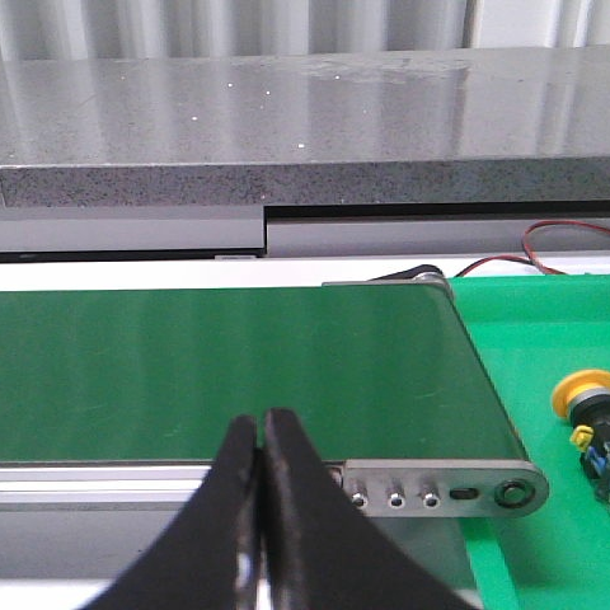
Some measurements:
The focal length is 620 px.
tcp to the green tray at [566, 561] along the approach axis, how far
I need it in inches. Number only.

5.2

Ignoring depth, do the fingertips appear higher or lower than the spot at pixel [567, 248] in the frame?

lower

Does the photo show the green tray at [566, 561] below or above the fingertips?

below

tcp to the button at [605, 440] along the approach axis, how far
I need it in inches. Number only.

6.9

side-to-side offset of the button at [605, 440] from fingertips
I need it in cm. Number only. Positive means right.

17.1

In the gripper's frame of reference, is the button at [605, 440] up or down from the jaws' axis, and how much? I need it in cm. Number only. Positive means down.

11.1

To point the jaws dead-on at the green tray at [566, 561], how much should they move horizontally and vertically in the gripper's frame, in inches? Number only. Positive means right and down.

5.5, 5.8

